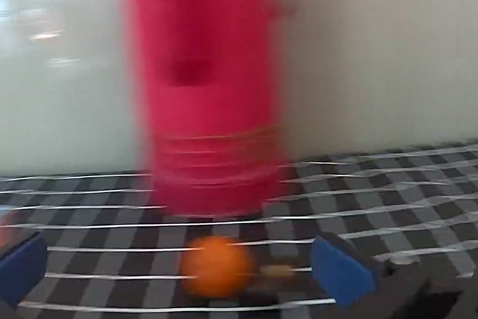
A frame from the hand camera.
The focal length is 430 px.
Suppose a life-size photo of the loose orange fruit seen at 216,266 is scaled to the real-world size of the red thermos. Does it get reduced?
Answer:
No
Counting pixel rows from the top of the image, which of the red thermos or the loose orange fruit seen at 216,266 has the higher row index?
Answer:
The loose orange fruit
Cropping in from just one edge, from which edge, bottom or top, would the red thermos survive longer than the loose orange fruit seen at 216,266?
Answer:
Bottom
